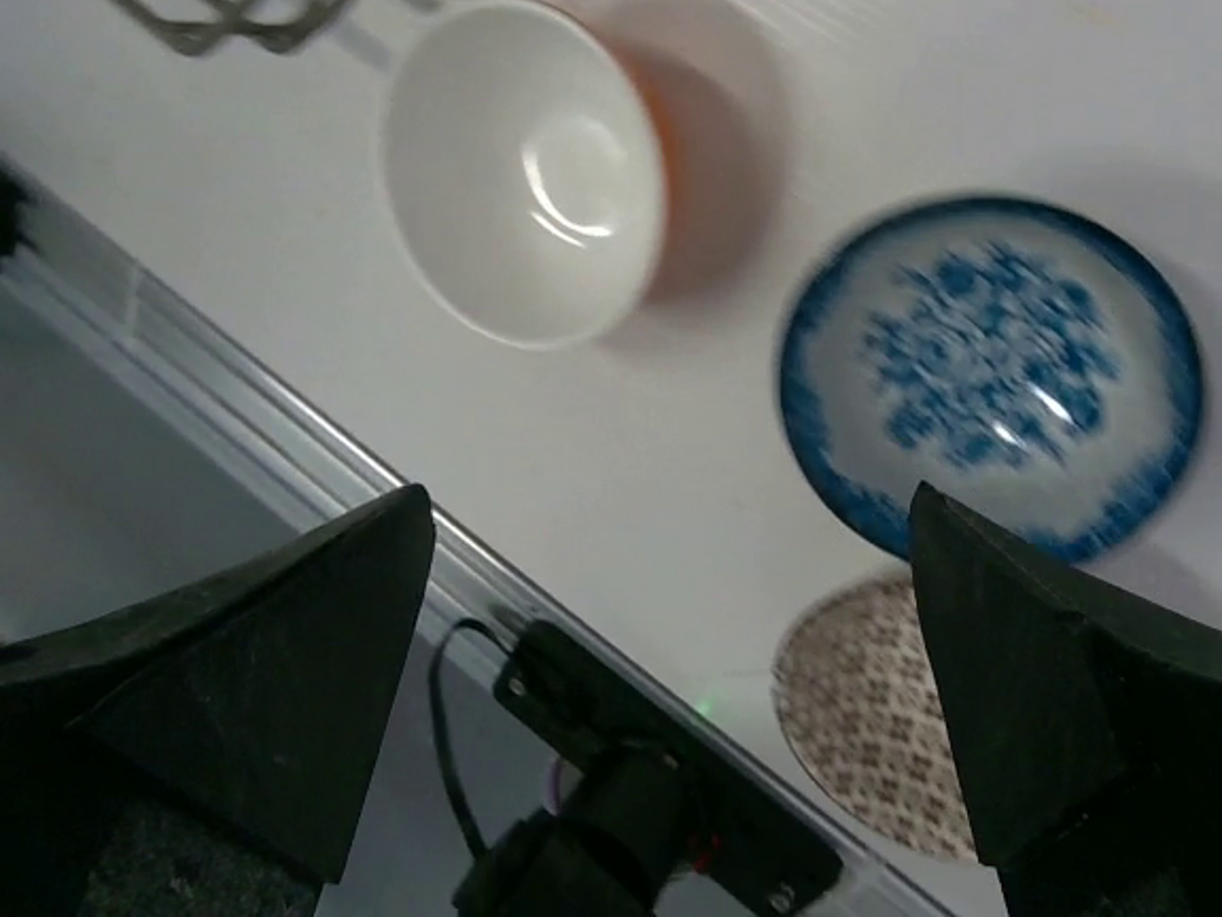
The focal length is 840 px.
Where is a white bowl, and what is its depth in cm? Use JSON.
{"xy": [520, 143], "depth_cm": 32.5}
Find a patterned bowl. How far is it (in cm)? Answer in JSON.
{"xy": [987, 349], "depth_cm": 27.8}
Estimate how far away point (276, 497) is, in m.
0.50
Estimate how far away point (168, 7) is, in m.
0.39
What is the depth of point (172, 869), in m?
0.08
